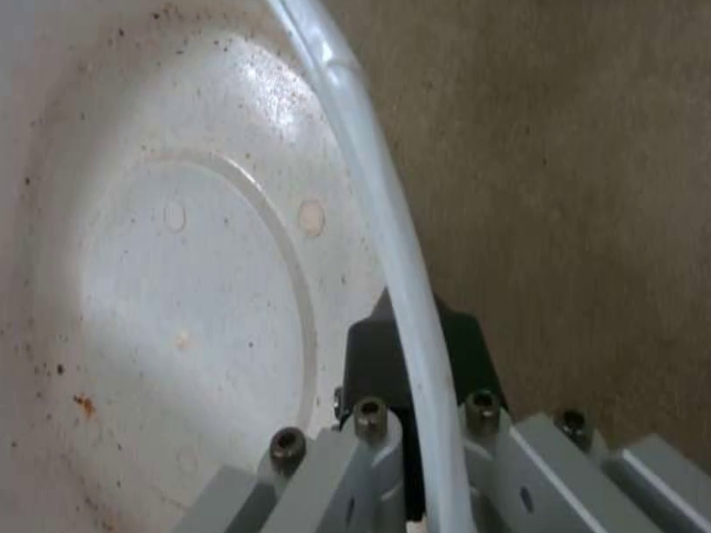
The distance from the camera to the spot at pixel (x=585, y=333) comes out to 63.6 centimeters.
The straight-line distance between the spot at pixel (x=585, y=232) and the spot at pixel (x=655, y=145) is 12.1 centimeters.
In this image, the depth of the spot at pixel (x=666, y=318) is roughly 58.3 centimeters.
